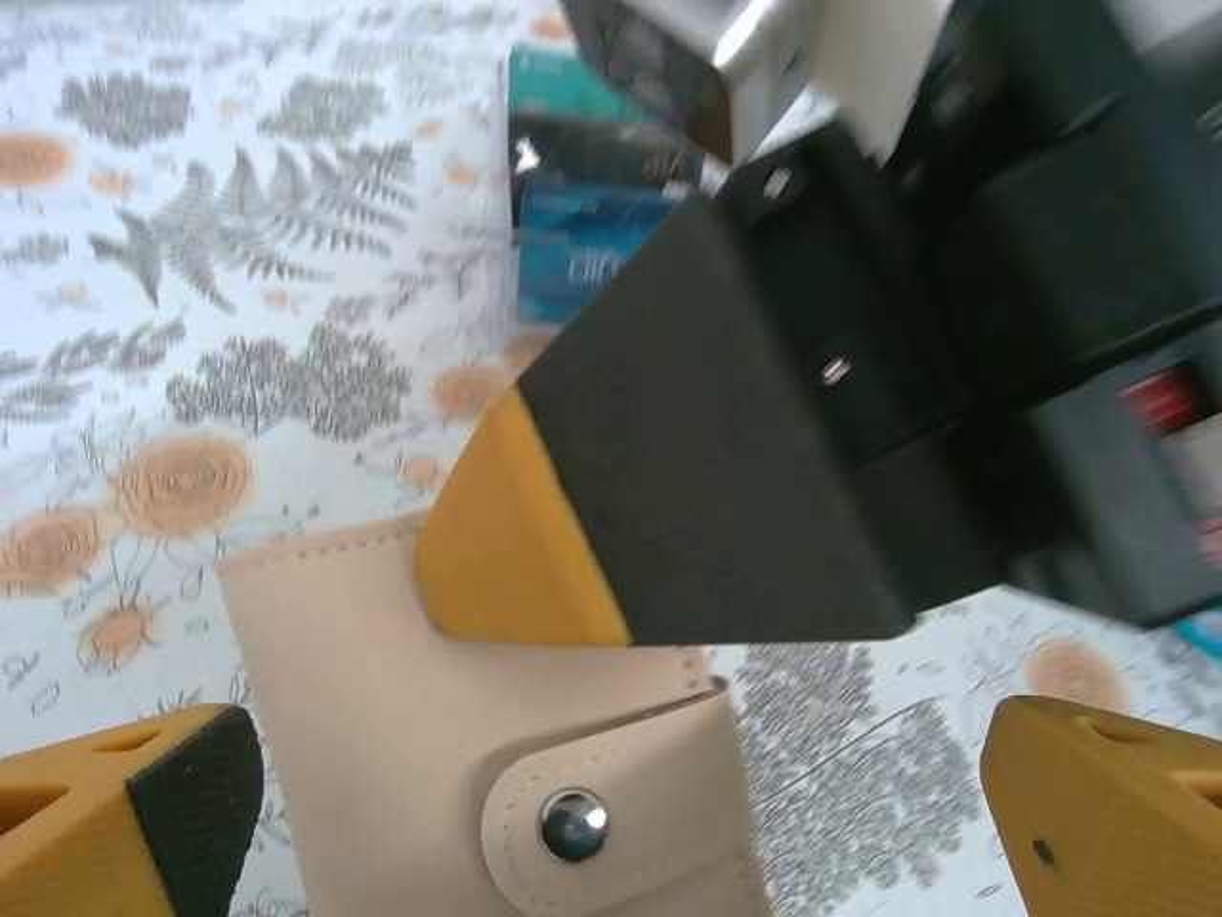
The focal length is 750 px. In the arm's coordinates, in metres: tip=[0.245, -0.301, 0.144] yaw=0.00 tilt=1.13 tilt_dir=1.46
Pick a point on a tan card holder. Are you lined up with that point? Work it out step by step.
Tan card holder: at (464, 778)
Where the gripper would land if it went straight down: (596, 773)
Error right in the image ≈ -0.018 m
Error up in the image ≈ 0.000 m
Image right, in the arm's axes = (cos(yaw), sin(yaw)) = (cos(0.00), sin(0.00)) = (1.000, 0.000)
Image up, in the arm's axes = (-sin(yaw), cos(yaw)) = (0.000, 1.000)
Move = error right * image right + error up * image up = -0.018 * (1.000, 0.000) + 0.000 * (0.000, 1.000) = (-0.018, 0.000) m
Target = tip + move = (0.245, -0.301) + (-0.018, 0.000) = (0.227, -0.301) m
Distance to move = sqrt((-0.018)^2 + 0.000^2) = 0.018 m
Lined up (within 0.02 m)? 0.018 < 0.02, so yes
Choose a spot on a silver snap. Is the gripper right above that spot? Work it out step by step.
Silver snap: at (575, 812)
Where the gripper would land if it went straight down: (596, 773)
Error right in the image ≈ -0.003 m
Error up in the image ≈ -0.005 m
Image right, in the arm's axes = (cos(yaw), sin(yaw)) = (cos(0.00), sin(0.00)) = (1.000, 0.000)
Image up, in the arm's axes = (-sin(yaw), cos(yaw)) = (0.000, 1.000)
Move = error right * image right + error up * image up = -0.003 * (1.000, 0.000) + (-0.005) * (0.000, 1.000) = (-0.003, -0.005) m
Target = tip + move = (0.245, -0.301) + (-0.003, -0.005) = (0.242, -0.306) m
Distance to move = sqrt((-0.003)^2 + (-0.005)^2) = 0.006 m
Lined up (within 0.02 m)? 0.006 < 0.02, so yes
